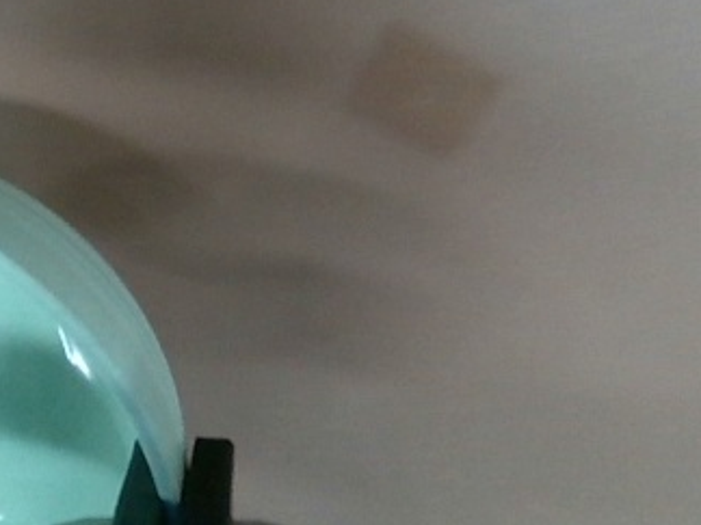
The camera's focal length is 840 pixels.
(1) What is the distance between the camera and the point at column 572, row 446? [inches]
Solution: Close to 9.4 in.
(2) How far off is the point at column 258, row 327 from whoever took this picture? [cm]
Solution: I'd say 22.6 cm.
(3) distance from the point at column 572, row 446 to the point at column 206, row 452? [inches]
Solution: 4.8 in
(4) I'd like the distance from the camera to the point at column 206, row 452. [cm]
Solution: 15.3 cm, roughly.
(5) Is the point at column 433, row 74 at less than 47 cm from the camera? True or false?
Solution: True
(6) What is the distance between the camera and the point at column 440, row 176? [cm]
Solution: Its depth is about 20.6 cm.
